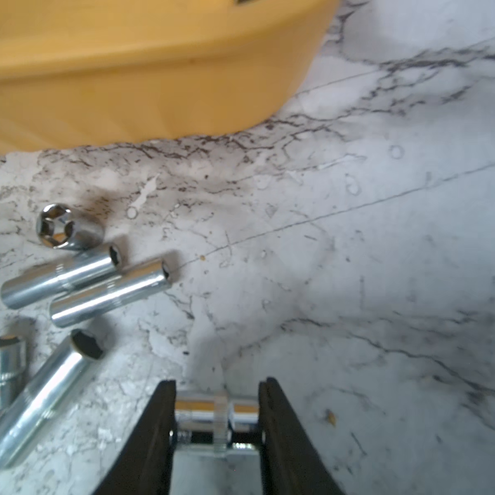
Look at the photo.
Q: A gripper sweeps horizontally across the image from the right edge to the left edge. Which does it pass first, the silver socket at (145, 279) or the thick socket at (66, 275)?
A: The silver socket.
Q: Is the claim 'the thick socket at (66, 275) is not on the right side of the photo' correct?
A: Yes.
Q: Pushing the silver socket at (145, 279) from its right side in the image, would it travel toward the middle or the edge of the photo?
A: The edge.
